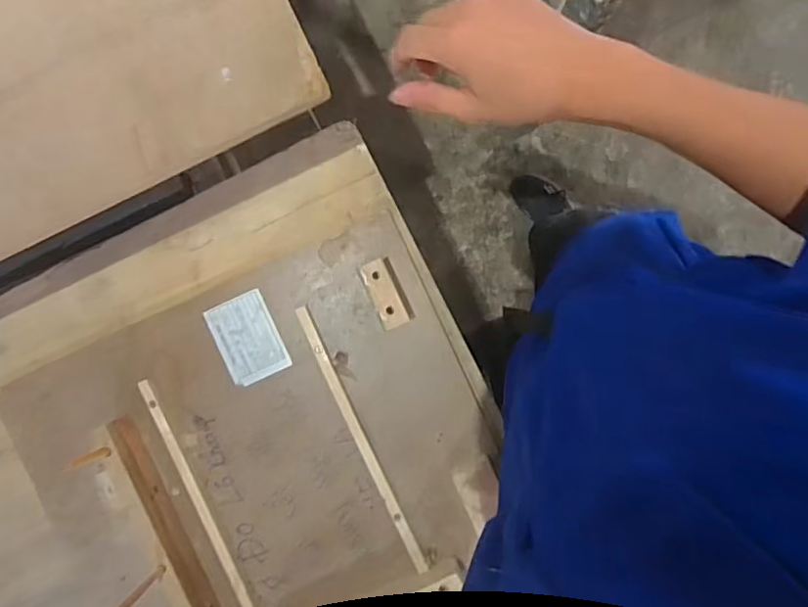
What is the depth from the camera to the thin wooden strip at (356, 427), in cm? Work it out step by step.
Edges: (299, 307), (424, 572)
Physical size parallel to the image plane ≈ 35.8 cm
Size in the image = √((424 − 299)² + (572 − 307)²) = 293 px
Focal length ≈ 590 px
Depth = focal length × physical size / size in the image = 590 × 35.8 / 293 = 72.1 cm
